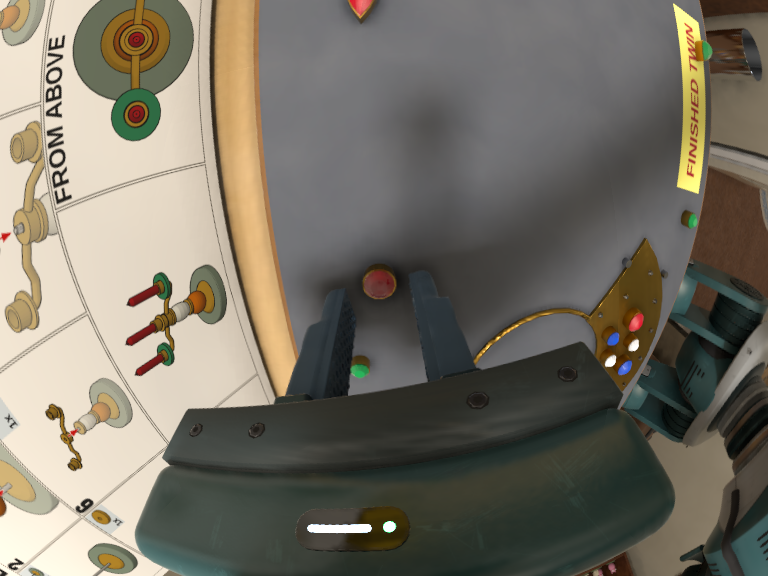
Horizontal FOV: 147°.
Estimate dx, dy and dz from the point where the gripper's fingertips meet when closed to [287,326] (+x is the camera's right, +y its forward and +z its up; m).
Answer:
(-0.061, 0.032, -0.020)

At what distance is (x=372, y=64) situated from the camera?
11.5 cm

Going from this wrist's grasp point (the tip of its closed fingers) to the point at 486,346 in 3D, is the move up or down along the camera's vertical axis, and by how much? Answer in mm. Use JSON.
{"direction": "down", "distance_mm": 34}

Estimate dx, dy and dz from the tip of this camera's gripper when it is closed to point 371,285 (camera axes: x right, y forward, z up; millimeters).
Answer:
(-5, 4, 6)

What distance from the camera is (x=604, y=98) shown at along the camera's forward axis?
11.5cm

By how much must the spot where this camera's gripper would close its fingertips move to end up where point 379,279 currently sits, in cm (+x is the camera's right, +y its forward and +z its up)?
(-0.1, 0.3, 0.9)

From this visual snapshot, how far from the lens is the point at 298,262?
0.162 meters

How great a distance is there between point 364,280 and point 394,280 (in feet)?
0.052

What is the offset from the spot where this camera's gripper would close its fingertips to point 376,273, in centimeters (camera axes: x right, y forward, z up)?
(-0.3, 0.3, 1.2)

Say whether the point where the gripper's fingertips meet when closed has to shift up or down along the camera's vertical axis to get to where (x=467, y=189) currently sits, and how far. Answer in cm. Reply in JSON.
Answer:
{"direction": "up", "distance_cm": 5.5}

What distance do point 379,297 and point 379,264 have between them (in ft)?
0.059

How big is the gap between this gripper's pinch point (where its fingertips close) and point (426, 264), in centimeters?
3.3

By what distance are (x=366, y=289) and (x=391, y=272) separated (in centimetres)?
1.6

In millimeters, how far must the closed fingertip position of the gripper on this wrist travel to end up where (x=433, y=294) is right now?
36

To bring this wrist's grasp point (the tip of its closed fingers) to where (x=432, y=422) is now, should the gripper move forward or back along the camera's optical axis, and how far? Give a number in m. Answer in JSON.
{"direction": "back", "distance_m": 0.099}

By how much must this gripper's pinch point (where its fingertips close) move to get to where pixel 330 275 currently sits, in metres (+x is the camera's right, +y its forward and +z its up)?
(-0.029, 0.014, 0.012)

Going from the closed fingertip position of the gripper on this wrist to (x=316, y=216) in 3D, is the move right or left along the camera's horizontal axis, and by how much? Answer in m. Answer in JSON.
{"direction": "left", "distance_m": 0.034}

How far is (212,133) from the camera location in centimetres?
13.3

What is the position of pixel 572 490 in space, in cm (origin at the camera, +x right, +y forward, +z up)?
(2.9, 3.2, -3.1)

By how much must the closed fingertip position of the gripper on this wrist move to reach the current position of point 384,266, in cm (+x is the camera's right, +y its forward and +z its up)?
(0.2, 0.8, 1.6)
